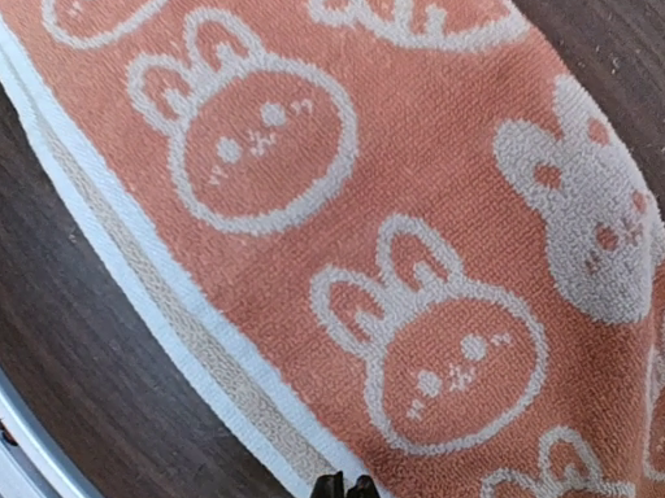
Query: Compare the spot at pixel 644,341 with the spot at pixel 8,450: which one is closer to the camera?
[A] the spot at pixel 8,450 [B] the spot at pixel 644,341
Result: [B]
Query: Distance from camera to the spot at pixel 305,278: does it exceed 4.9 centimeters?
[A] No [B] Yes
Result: [B]
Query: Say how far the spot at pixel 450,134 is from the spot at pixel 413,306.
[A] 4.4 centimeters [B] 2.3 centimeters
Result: [A]
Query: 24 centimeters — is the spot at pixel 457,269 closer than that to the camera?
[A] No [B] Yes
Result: [B]
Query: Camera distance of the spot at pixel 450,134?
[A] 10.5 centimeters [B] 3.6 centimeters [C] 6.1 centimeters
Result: [A]
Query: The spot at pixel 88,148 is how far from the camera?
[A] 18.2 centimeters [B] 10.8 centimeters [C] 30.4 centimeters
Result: [B]
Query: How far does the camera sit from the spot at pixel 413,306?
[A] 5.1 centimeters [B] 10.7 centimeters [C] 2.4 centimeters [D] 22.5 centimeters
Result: [B]
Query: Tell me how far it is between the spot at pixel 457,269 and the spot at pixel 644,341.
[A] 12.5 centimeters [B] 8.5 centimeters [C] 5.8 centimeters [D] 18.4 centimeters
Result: [C]
